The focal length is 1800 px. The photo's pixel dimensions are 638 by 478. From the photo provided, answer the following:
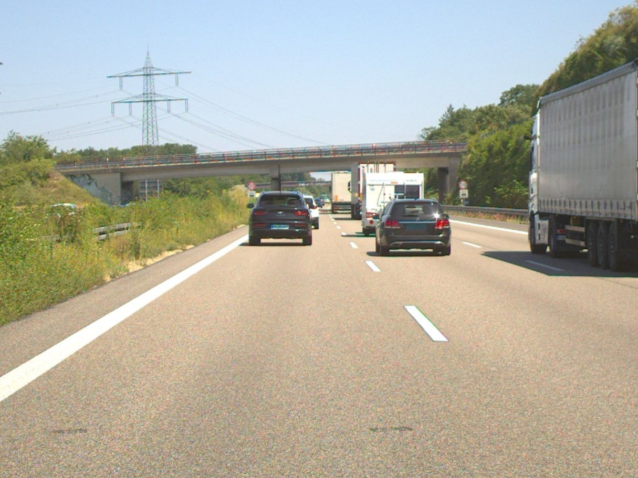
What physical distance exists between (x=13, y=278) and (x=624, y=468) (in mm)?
13815

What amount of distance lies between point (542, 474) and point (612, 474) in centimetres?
39

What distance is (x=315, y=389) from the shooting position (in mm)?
14338

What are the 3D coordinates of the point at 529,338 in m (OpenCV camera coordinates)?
(2.26, 1.07, 19.38)

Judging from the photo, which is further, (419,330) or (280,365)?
(419,330)

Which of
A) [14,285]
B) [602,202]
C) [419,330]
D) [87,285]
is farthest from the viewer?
[602,202]

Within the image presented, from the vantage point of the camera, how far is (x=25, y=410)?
510 inches

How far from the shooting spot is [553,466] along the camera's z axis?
403 inches

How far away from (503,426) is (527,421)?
34 cm

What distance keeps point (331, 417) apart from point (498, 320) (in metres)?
10.2

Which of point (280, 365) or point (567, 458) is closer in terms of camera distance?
point (567, 458)

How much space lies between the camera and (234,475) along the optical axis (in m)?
9.92

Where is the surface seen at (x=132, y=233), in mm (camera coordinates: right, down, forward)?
(-4563, -133, 43956)

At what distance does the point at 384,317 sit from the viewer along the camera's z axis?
22795 millimetres

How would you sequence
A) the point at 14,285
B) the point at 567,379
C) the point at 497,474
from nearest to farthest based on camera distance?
the point at 497,474 → the point at 567,379 → the point at 14,285

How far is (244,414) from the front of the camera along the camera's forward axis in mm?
12665

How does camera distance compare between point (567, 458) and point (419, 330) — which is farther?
point (419, 330)

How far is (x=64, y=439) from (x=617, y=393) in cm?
491

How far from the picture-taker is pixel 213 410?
12972 mm

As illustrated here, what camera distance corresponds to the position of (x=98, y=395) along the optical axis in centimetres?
1389

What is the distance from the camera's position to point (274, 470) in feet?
33.0

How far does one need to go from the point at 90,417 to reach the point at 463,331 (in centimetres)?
847

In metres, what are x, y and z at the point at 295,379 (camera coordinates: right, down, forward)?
(-0.20, 1.17, 15.10)
